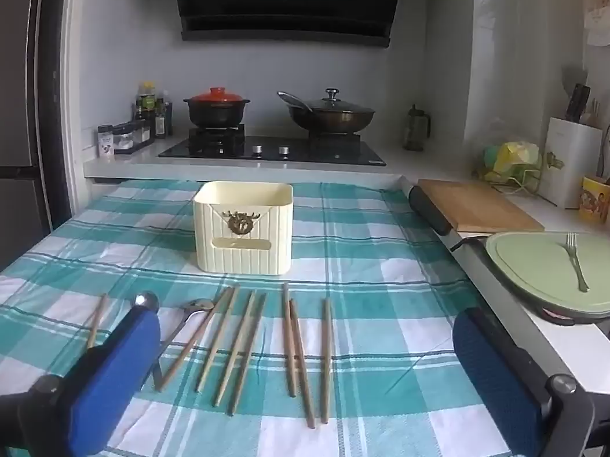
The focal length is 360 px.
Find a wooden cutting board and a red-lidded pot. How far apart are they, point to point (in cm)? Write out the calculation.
Wooden cutting board: pixel (472, 205), depth ≈ 73.4 cm
Red-lidded pot: pixel (218, 109), depth ≈ 120.8 cm
Difference in the image plane ≈ 76.0 cm
Depth difference = 120.8 - 73.4 = 47.4 cm
Distance = sqrt(difference in the image plane^2 + depth difference^2) = sqrt(76.0^2 + 47.4^2) = 89.6 cm
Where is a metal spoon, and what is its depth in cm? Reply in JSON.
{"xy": [202, 304], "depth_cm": 49.1}
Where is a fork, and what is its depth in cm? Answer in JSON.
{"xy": [569, 236], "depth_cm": 56.2}
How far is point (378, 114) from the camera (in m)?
1.543
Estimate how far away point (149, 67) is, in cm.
145.7
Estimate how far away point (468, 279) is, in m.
0.585
